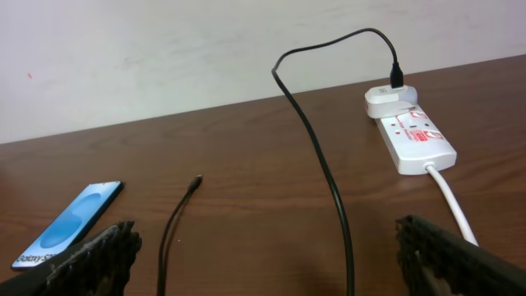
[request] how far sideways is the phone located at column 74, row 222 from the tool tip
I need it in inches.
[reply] left by 10.6 in
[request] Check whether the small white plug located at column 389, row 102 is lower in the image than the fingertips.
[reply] no
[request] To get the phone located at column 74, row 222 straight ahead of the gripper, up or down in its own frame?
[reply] down
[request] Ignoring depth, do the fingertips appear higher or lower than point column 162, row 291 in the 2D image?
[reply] higher
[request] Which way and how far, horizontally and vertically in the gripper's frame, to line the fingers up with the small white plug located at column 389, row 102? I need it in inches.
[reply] right by 7.2 in / down by 1.1 in
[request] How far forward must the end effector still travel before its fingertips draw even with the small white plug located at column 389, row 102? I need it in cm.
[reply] 30.1 cm
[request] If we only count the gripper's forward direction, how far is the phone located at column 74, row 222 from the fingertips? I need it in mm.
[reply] 228 mm
